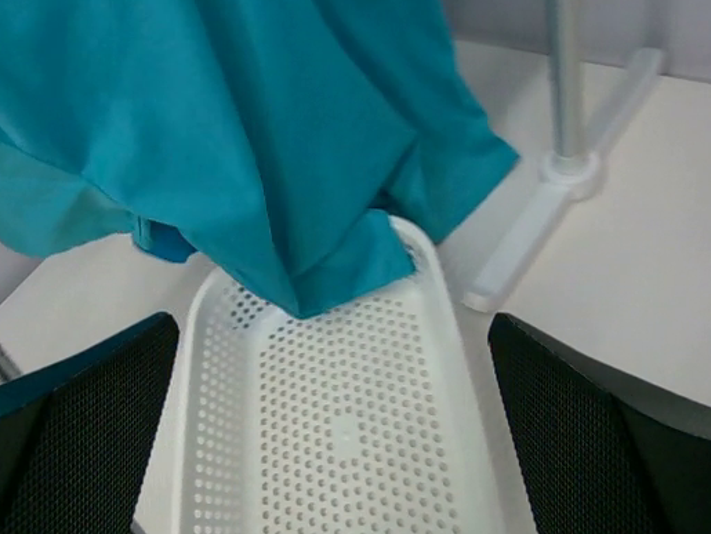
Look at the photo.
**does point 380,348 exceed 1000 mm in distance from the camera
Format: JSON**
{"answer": false}

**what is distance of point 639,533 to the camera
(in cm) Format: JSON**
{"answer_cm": 7.8}

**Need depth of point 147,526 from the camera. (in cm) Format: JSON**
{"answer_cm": 50.2}

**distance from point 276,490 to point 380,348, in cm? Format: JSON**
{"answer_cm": 16.0}

